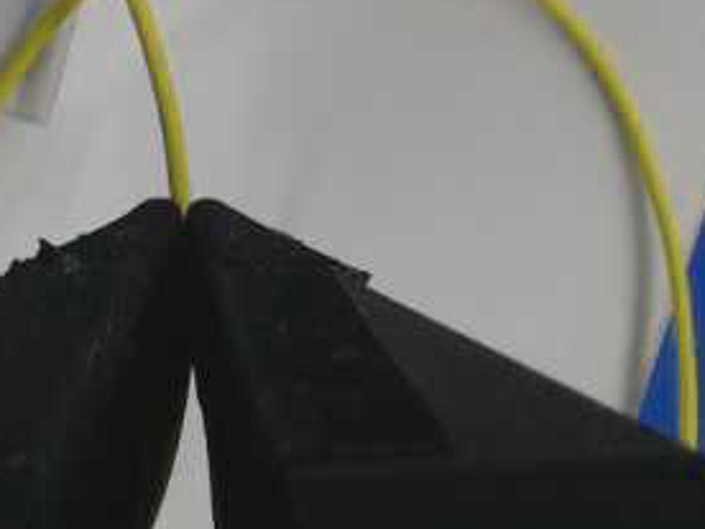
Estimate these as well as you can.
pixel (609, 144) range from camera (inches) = 8.6
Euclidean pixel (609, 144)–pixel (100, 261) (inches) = 4.1
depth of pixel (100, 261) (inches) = 5.1
